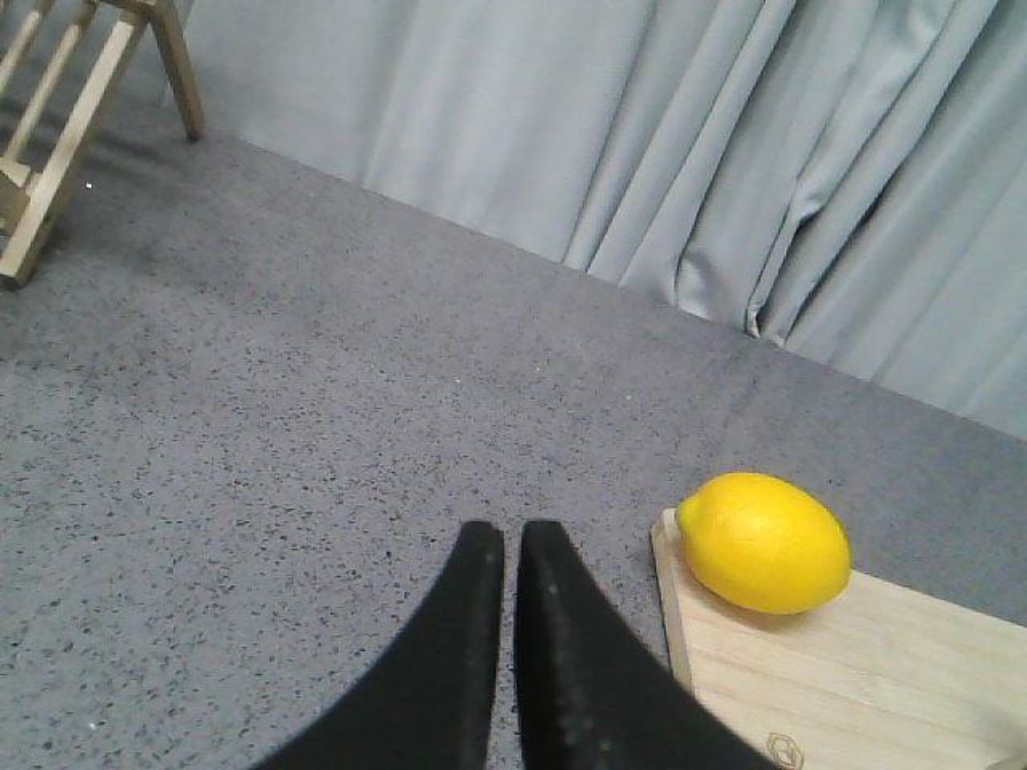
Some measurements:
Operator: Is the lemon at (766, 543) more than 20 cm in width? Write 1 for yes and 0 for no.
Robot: 0
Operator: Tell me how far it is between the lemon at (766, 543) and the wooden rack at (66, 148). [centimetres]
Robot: Estimated: 41.9 cm.
